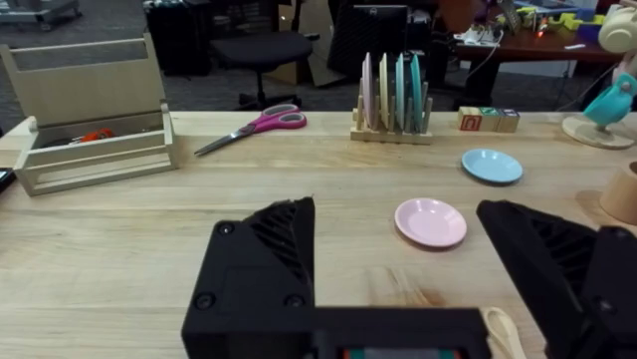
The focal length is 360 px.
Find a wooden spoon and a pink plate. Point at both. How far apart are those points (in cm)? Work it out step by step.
Wooden spoon: pixel (501, 325), depth ~ 32.0 cm
Pink plate: pixel (432, 223), depth ~ 41.8 cm
Gap across the image ~ 8.4 cm
Depth gap = 41.8 - 32.0 = 9.8 cm
Distance = sqrt(gap across the image**2 + depth gap**2) = sqrt(8.4**2 + 9.8**2) = 12.9 cm
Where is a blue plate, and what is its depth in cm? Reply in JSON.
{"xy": [488, 164], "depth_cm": 51.9}
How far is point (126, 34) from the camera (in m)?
3.557
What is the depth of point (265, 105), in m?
2.422
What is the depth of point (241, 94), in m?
2.644
